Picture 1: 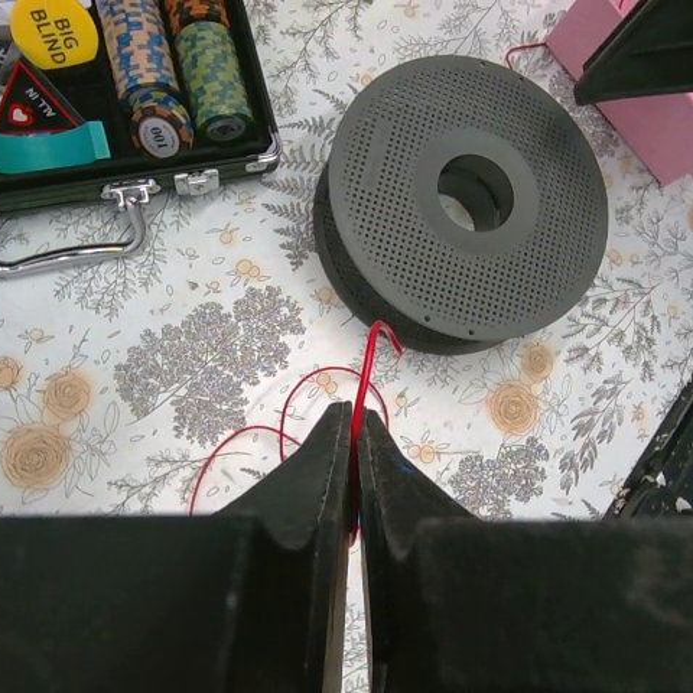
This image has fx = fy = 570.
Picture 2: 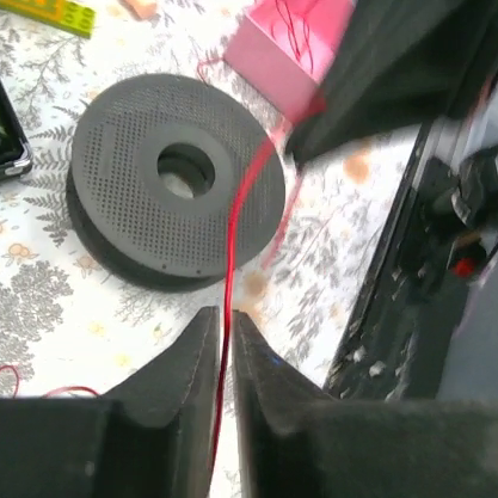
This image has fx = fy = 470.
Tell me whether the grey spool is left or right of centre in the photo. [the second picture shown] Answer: Left
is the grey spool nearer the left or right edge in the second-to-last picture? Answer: Right
